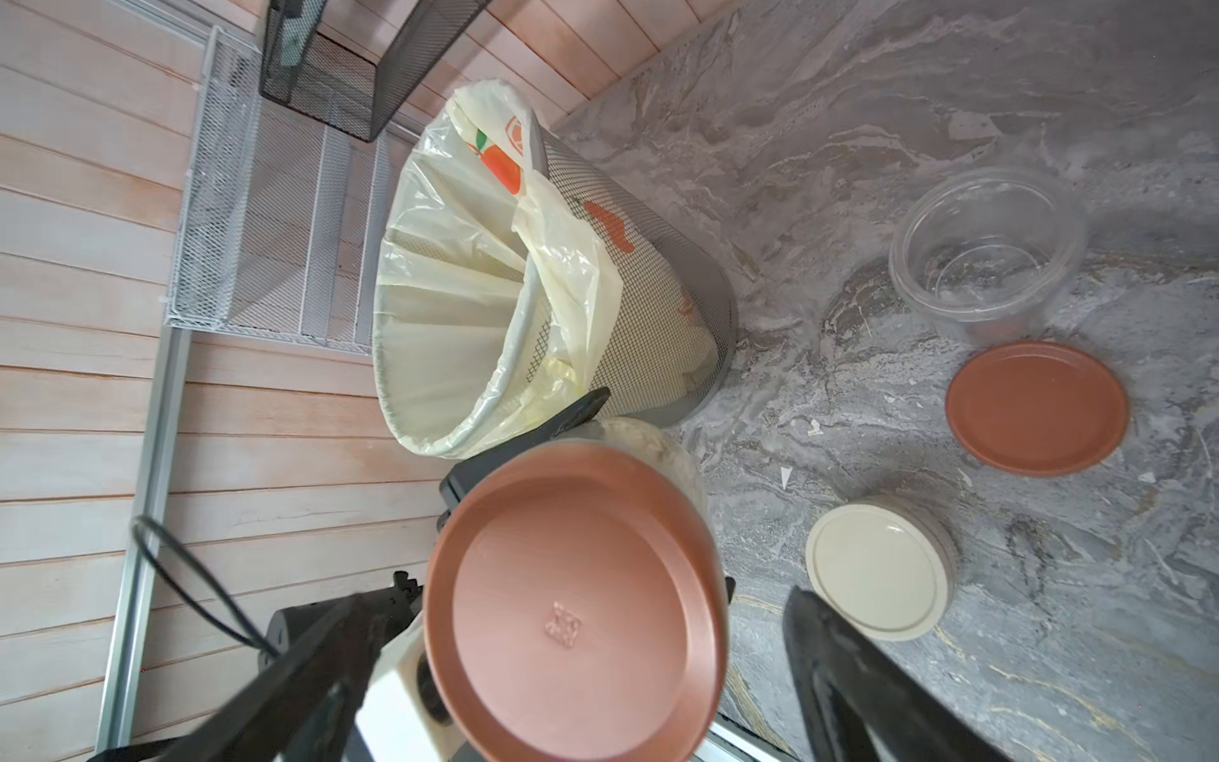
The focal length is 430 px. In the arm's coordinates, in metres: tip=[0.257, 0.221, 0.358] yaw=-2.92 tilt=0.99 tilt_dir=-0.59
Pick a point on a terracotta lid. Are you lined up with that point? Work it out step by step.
Terracotta lid: at (573, 607)
Spot straight below the gripper: (626, 606)
Error right in the image: about -0.013 m
Error up in the image: about -0.001 m
Image right, in the arm's axes = (cos(yaw), sin(yaw)) = (cos(-2.92), sin(-2.92)) = (-0.976, -0.220)
Image up, in the arm's axes = (-sin(yaw), cos(yaw)) = (0.220, -0.976)
Move = error right * image right + error up * image up = -0.013 * (-0.976, -0.220) + (-0.001) * (0.220, -0.976) = (0.012, 0.004) m
New position = tip + move = (0.257, 0.221) + (0.012, 0.004) = (0.269, 0.225) m
Distance to move = sqrt(0.012^2 + 0.004^2) = 0.013 m
Lined up (within 0.02 m)? 0.013 < 0.02, so yes
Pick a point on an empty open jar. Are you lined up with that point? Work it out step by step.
Empty open jar: at (989, 258)
Spot straight below the gripper: (626, 606)
Error right in the image: about 0.064 m
Error up in the image: about 0.172 m
Image right, in the arm's axes = (cos(yaw), sin(yaw)) = (cos(-2.92), sin(-2.92)) = (-0.976, -0.220)
Image up, in the arm's axes = (-sin(yaw), cos(yaw)) = (0.220, -0.976)
Move = error right * image right + error up * image up = 0.064 * (-0.976, -0.220) + 0.172 * (0.220, -0.976) = (-0.025, -0.182) m
New position = tip + move = (0.257, 0.221) + (-0.025, -0.182) = (0.232, 0.039) m
Distance to move = sqrt((-0.025)^2 + (-0.182)^2) = 0.184 m
Lined up (within 0.02 m)? 0.184 >= 0.02, so no
